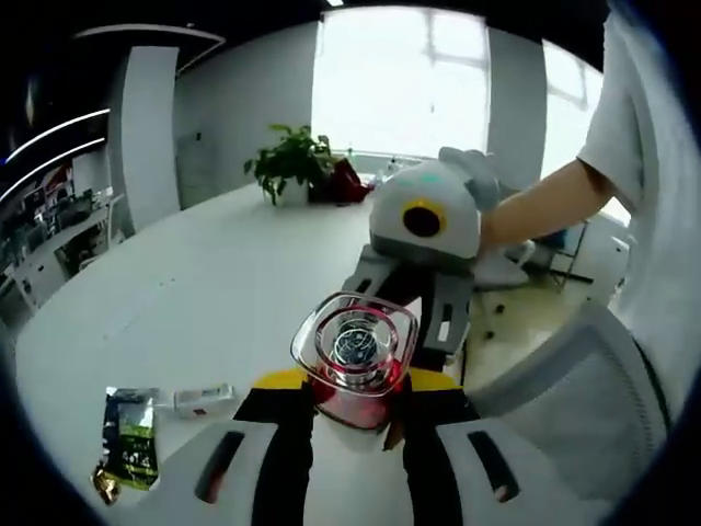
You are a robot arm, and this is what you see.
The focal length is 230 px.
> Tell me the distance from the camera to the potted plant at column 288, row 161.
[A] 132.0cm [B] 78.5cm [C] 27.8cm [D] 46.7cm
[B]
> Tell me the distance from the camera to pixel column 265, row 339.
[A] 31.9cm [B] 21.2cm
[A]
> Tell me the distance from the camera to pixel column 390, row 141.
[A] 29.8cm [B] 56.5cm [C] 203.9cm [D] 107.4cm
[C]
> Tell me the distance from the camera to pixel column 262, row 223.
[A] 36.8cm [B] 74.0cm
[B]
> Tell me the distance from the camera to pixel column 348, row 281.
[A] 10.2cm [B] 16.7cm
[B]
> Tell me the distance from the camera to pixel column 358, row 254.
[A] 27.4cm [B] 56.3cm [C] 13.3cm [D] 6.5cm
[B]
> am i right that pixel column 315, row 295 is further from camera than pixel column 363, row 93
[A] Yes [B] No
[B]
